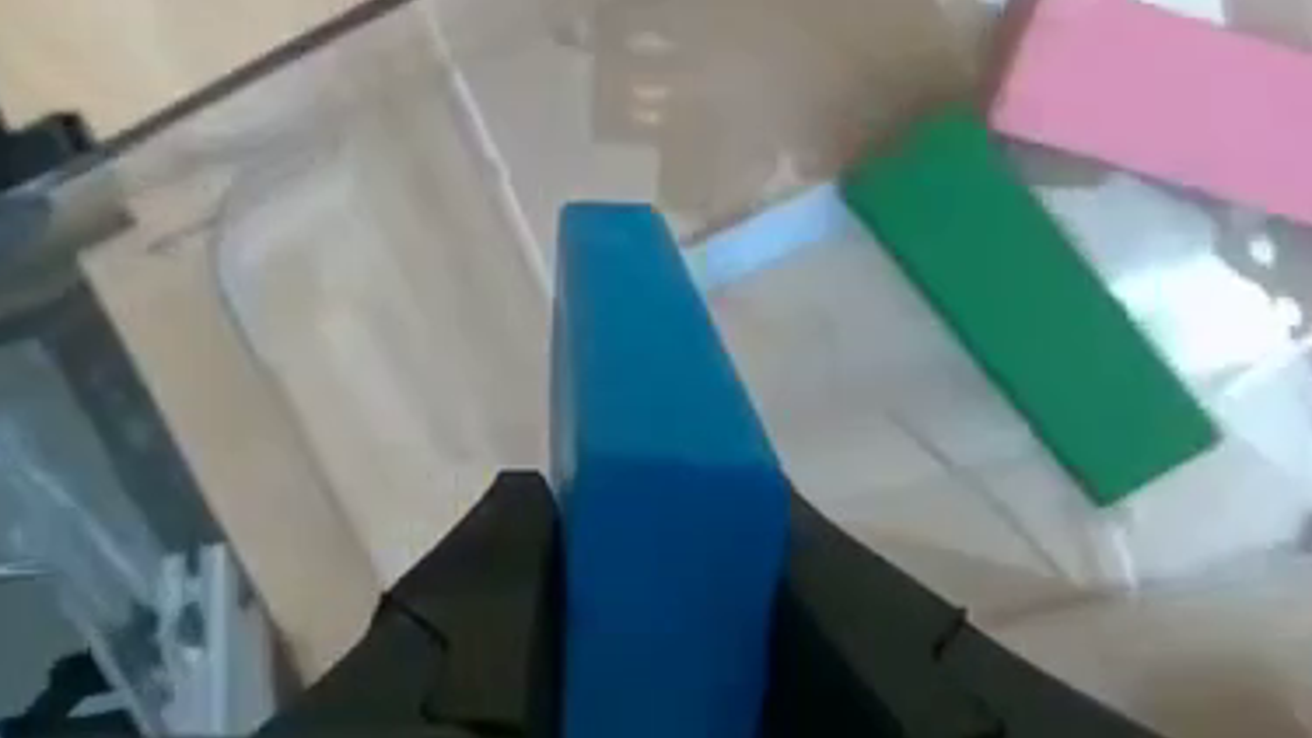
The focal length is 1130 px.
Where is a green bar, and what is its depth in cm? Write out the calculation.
Location: (1023, 306)
Opposite edges: (897, 141), (1164, 474)
Apparent span = sqrt((1164 - 897)^2 + (474 - 141)^2) = 427 px
Physical span: about 7.5 cm
Distance from the camera = focal length * physical span / apparent span = 1130 * 7.5 / 427 = 19.8 cm
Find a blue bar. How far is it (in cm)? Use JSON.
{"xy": [652, 505], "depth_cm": 7.9}
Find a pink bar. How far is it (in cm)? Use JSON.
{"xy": [1268, 117], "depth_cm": 17.3}
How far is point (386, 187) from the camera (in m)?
0.231
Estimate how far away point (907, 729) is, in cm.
6.0
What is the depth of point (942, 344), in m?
0.215
